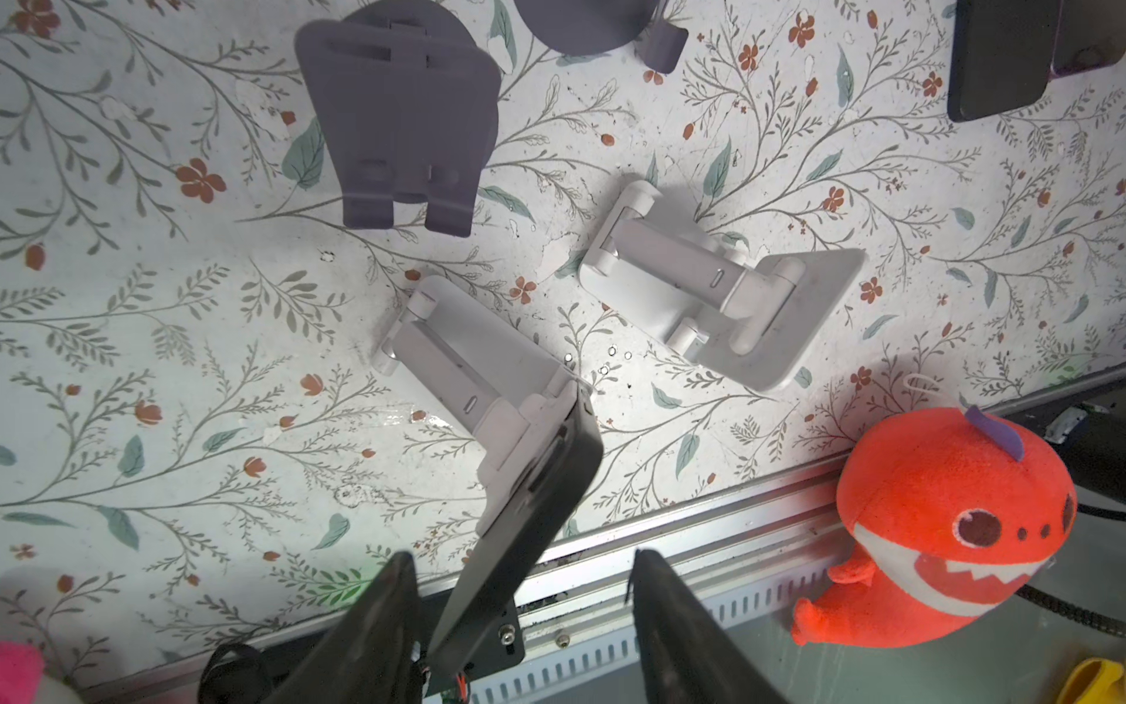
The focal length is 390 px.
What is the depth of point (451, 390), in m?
0.18
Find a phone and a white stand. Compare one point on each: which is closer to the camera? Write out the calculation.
Phone: at (994, 67), depth ≈ 25.1 cm
White stand: at (740, 318), depth ≈ 17.7 cm
Depths: 17.7 < 25.1
Answer: white stand
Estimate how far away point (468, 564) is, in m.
0.12
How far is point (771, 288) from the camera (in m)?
0.17
